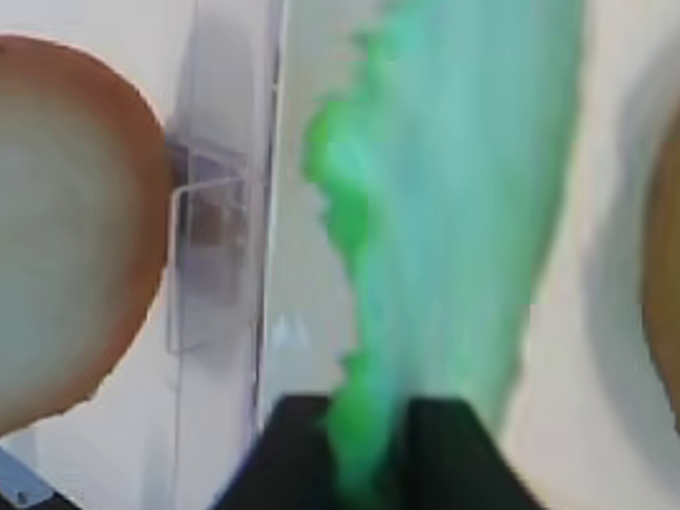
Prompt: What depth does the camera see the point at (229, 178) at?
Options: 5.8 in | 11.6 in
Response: 11.6 in

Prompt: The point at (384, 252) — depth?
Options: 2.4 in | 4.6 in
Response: 4.6 in

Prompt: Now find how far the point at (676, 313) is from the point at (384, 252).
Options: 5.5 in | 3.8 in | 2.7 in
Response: 3.8 in

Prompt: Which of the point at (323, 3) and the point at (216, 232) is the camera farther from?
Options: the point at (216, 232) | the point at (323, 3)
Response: the point at (216, 232)

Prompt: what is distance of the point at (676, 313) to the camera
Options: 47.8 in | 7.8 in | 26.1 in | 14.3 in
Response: 7.8 in

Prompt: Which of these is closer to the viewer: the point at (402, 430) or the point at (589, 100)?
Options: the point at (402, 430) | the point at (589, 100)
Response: the point at (402, 430)

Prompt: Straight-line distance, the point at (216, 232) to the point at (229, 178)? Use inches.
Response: 0.6 in

